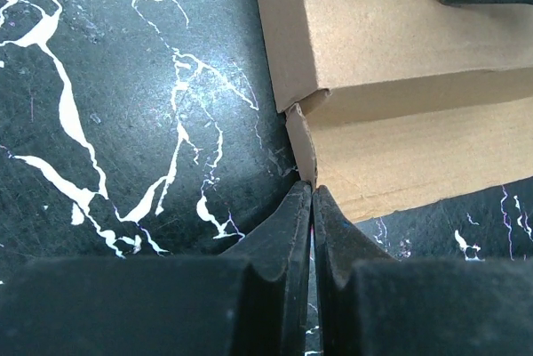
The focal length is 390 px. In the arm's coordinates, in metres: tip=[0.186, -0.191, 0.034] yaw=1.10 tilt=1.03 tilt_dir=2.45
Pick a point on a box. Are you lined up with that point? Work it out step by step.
Box: at (435, 95)
Going straight down, the gripper lands at: (294, 191)
Offset right in the picture ≈ 0.052 m
Offset up in the picture ≈ 0.040 m
Picture right, in the arm's axes = (cos(yaw), sin(yaw)) = (cos(1.10), sin(1.10)) = (0.454, 0.891)
Picture up, in the arm's axes = (-sin(yaw), cos(yaw)) = (-0.891, 0.454)
Move = offset right · picture right + offset up · picture up = 0.052 · (0.454, 0.891) + 0.040 · (-0.891, 0.454) = (-0.012, 0.064) m
Goal = tip + move = (0.186, -0.191) + (-0.012, 0.064) = (0.174, -0.127) m
Length of the move = √((-0.012)² + 0.064²) = 0.065 m
Lined up (within 0.02 m)? 0.065 ≥ 0.02, so no
